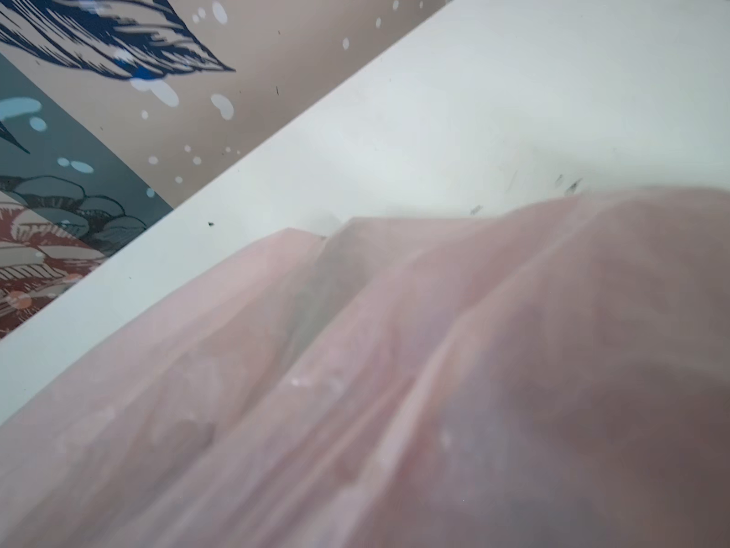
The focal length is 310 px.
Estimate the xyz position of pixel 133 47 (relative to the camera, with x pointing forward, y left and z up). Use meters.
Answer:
(0.257, 0.201, 0.183)

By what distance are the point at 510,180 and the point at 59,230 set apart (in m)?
0.421

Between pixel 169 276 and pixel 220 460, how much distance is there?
6.16 inches

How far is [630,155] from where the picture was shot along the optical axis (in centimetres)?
20.6

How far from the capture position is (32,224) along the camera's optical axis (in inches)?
11.23

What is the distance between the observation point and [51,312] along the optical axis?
0.861 ft

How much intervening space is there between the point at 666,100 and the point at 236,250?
0.331 meters

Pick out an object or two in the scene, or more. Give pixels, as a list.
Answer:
- bag [488,379]

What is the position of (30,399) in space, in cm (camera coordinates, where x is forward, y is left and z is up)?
(20.7, 23.2, -8.2)

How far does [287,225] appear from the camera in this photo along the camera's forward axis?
0.247 m

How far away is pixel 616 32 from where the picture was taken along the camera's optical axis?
26.0cm

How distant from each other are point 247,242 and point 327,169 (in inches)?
3.51

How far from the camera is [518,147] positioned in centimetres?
23.0

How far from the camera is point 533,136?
232mm

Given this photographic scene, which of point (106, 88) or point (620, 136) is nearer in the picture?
point (620, 136)

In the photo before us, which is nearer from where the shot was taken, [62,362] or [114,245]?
[62,362]

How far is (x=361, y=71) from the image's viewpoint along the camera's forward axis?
320 millimetres

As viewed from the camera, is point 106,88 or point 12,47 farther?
point 106,88
